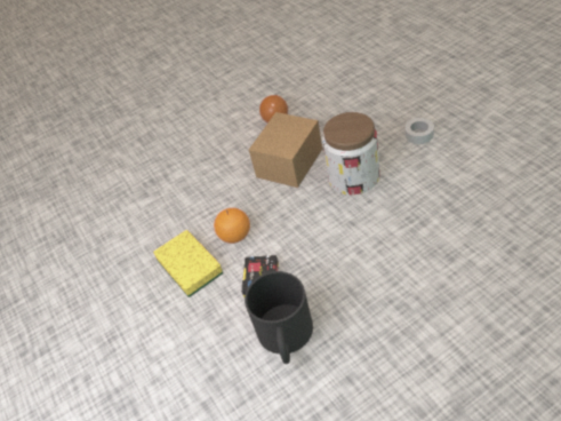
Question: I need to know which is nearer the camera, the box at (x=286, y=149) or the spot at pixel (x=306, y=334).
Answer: the spot at pixel (x=306, y=334)

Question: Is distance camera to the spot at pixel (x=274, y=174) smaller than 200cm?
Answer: yes

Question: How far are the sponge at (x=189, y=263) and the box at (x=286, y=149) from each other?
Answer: 25.5cm

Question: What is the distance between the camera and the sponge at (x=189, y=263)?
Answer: 94.7cm

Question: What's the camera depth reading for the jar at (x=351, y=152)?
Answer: 94.6cm

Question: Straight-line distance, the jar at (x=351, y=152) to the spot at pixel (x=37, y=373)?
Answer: 58.6cm

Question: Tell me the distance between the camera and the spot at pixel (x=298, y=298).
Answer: 85.9cm

